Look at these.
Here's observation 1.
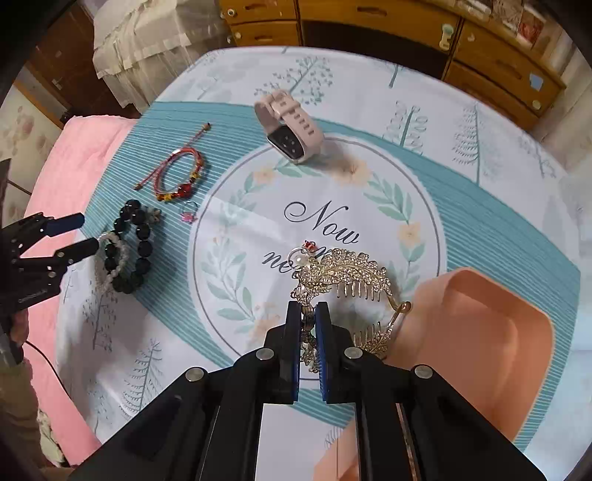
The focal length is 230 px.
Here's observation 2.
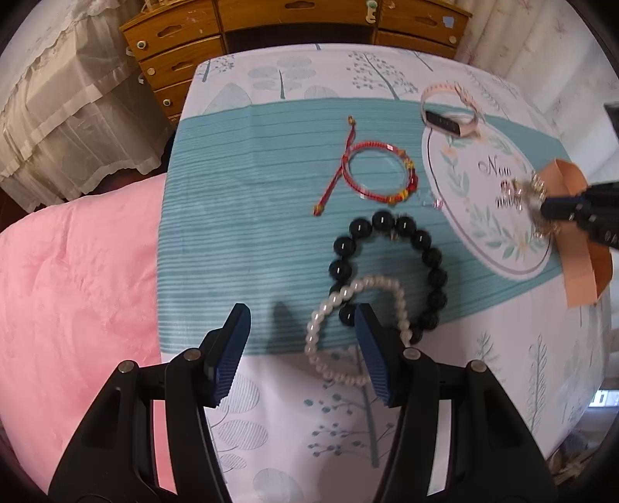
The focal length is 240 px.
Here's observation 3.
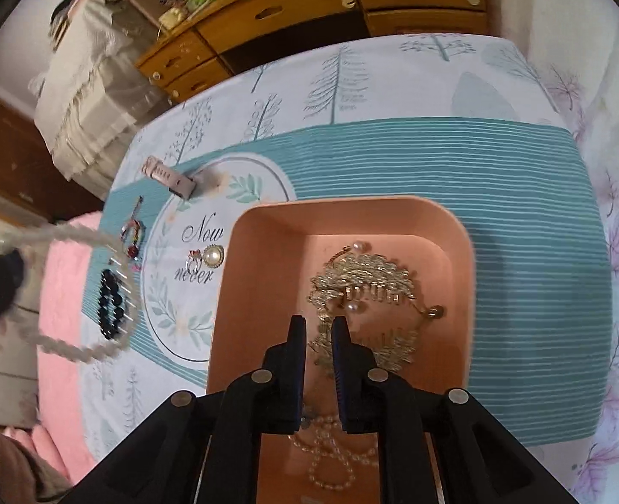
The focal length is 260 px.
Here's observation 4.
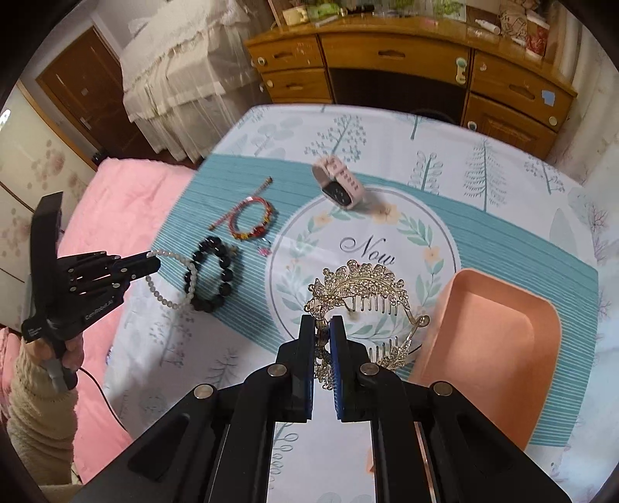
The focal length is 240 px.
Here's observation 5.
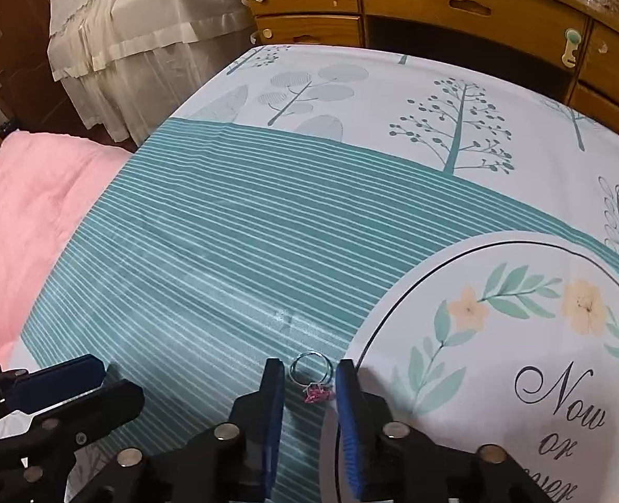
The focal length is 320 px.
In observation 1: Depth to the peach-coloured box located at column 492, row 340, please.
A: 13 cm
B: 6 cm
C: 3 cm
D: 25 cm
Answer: A
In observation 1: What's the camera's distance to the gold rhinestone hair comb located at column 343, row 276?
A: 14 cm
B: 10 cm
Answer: A
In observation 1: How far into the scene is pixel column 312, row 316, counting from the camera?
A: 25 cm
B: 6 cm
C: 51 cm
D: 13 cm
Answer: D
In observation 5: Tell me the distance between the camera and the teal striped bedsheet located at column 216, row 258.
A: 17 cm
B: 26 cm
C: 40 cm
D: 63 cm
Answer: A
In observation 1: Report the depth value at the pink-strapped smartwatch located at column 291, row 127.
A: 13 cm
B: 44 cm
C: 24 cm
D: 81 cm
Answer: A
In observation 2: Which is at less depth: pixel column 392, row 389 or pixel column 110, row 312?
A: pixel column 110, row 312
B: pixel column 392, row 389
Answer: B
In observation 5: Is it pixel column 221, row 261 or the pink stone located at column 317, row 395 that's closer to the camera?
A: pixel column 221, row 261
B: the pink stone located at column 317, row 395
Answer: B
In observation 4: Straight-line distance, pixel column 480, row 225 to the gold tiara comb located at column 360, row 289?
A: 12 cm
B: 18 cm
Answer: B
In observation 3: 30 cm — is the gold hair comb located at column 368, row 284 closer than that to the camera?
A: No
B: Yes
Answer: B
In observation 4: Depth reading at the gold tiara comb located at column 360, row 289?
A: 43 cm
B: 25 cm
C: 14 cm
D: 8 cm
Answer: C
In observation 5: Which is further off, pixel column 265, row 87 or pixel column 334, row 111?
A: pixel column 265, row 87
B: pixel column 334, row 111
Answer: A
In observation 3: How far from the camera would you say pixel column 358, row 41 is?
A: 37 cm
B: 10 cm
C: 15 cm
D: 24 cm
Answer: D
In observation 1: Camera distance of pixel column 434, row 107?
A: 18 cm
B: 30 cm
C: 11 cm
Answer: A
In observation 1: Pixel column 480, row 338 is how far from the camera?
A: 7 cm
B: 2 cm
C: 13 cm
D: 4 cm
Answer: C
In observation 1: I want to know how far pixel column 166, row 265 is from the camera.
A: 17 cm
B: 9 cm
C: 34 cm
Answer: A
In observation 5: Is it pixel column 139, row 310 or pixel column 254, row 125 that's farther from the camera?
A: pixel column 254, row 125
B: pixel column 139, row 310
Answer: A
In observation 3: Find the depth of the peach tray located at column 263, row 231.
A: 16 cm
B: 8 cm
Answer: A
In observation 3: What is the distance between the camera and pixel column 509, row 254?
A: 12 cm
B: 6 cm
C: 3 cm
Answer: A
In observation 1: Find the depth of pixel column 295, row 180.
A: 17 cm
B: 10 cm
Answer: A
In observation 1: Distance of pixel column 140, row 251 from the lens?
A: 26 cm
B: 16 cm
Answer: B
